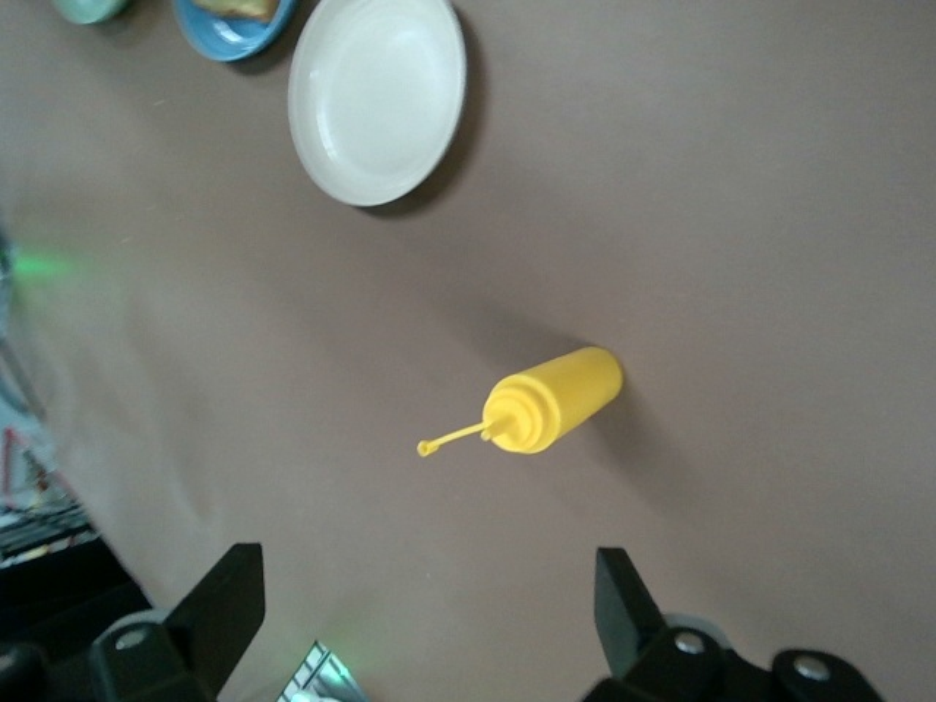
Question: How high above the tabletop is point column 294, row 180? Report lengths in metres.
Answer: 0.000

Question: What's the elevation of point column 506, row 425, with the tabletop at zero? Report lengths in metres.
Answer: 0.156

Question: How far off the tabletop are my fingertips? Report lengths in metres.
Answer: 0.299

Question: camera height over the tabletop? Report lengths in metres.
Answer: 0.424

